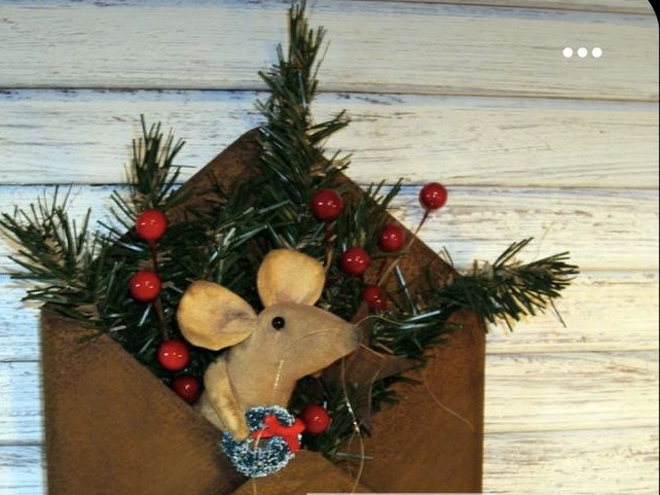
Give your best guess for how wide the stuffed fabric mouse at (263, 338) is. Use cm. The stuffed fabric mouse at (263, 338): about 9.7 cm.
I'm curious how long the red bow at (282, 431) is. Use cm. I'd guess 2.4 cm.
Quick check: width of the artificial evergreen sprig at (509, 286)? Use cm. roughly 4.2 cm
From the camera, how far is the artificial evergreen sprig at (509, 286)? Use cm. Roughly 70.1 cm.
